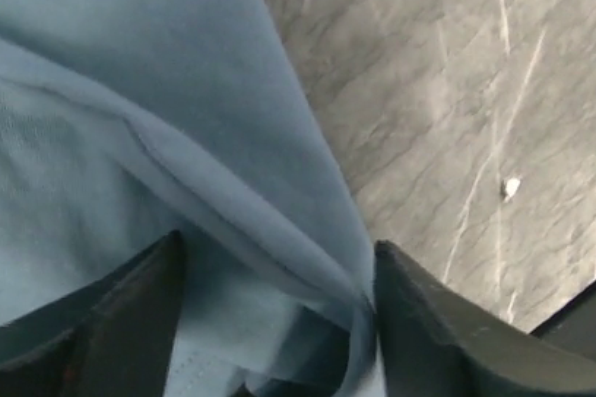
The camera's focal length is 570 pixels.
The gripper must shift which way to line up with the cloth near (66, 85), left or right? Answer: left
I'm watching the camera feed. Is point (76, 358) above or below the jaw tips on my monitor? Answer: below
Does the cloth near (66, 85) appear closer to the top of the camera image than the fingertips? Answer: yes
